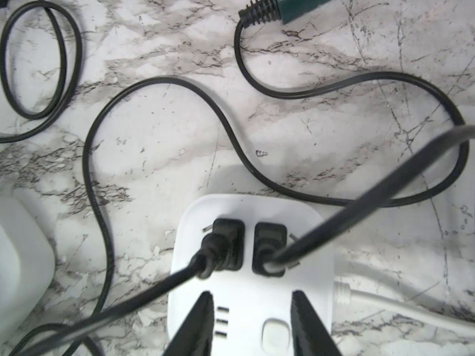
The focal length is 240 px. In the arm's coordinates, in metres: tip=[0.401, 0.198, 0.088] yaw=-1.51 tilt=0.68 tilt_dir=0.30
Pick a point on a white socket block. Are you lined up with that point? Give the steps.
White socket block: at (253, 209)
Where the gripper would land if it went straight down: (269, 282)
Gap right in the picture ≈ -0.010 m
Gap up in the picture ≈ 0.039 m
Picture right, in the arm's axes = (cos(yaw), sin(yaw)) = (cos(-1.51), sin(-1.51)) = (0.061, -0.998)
Picture up, in the arm's axes = (-sin(yaw), cos(yaw)) = (0.998, 0.061)
Move = gap right × picture right + gap up × picture up = -0.010 × (0.061, -0.998) + 0.039 × (0.998, 0.061) = (0.038, 0.012) m
Target = tip + move = (0.401, 0.198) + (0.038, 0.012) = (0.439, 0.210) m
Length of the move = √(0.038² + 0.012²) = 0.040 m
Lined up (within 0.02 m)? 0.040 ≥ 0.02, so no
